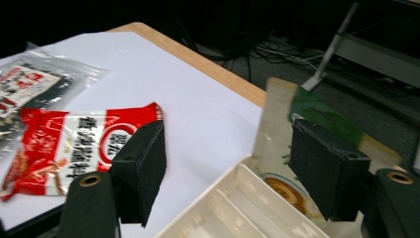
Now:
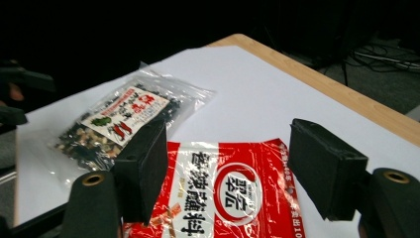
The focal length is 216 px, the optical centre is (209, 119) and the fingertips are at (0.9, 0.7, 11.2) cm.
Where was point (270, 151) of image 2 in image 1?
[149, 112]
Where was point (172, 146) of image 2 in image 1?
[61, 114]
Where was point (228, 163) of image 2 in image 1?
[113, 124]
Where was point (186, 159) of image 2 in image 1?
[74, 123]
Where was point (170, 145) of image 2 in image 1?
[59, 113]
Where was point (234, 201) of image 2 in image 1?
[115, 150]
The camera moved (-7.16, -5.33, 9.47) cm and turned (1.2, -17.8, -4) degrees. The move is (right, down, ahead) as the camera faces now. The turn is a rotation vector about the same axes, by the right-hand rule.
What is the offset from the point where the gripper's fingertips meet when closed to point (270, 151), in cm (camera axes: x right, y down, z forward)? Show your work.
In image 1: (149, 112)
Lens distortion: small
With the camera's turn undone = (149, 112) rotated by (-1.2, 17.8, 4) degrees = (218, 115)
Shift in x = 218 - 270 = -52 px
Pixels from centre = 218 - 209 = 9 px
Depth = (focal length × move right - pixels from centre × move ahead) / shift = (216 × (-7.16) - 9 × 9.47) / (-52) = (-1546.56 - 85.23) / (-52) = -1631.79 / (-52) = 31.4 cm
Right of the camera = (x - centre x) × depth / focal length = (270 - 209) × 31.4 / 216 = 8.9 cm
Down from the camera = (y - centre y) × depth / focal length = (151 - 119) × 31.4 / 216 = 4.7 cm
From the fingertips = (right, down, depth) - fingertips = (8.9, 4.7, 31.4) - (0.9, 0.7, 11.2) = (8.0, 4.0, 20.2) cm
Between the fingers? no
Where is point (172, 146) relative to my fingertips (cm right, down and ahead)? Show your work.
In image 1: (61, 114)
Lens distortion: small
With the camera's turn undone = (61, 114) rotated by (-1.2, 17.8, 4) degrees = (145, 112)
Shift in y = 112 - 146 = -34 px
Pixels from centre = 112 - 119 = -7 px
Depth = (focal length × move down - pixels from centre × move ahead) / shift = (216 × (-5.33) - (-7) × 9.47) / (-34) = (-1151.28 - (-66.29)) / (-34) = -1084.99 / (-34) = 31.9 cm
Right of the camera = (x - centre x) × depth / focal length = (172 - 209) × 31.9 / 216 = -5.5 cm
Down from the camera = (y - centre y) × depth / focal length = (146 - 119) × 31.9 / 216 = 4.0 cm
From the fingertips = (right, down, depth) - fingertips = (-5.5, 4.0, 31.9) - (0.9, 0.7, 11.2) = (-6.4, 3.3, 20.7) cm
Between the fingers? no
